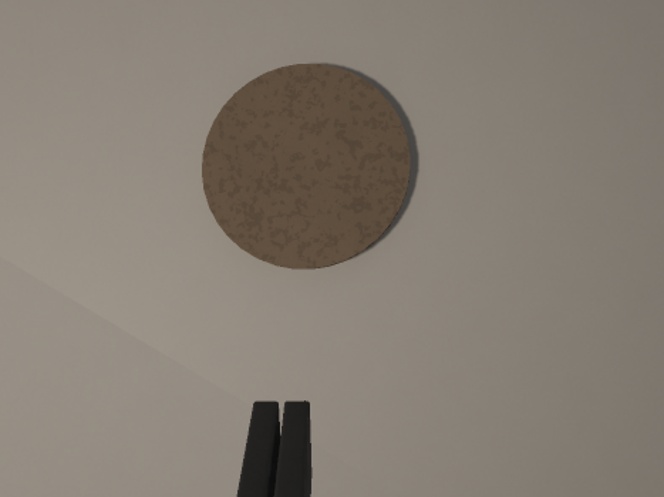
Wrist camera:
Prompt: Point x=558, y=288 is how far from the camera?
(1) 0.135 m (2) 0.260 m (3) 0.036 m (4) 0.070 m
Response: 2

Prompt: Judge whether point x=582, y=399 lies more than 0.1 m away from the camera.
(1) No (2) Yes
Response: 2

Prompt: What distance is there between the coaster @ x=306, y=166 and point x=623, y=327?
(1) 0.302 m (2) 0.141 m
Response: 2

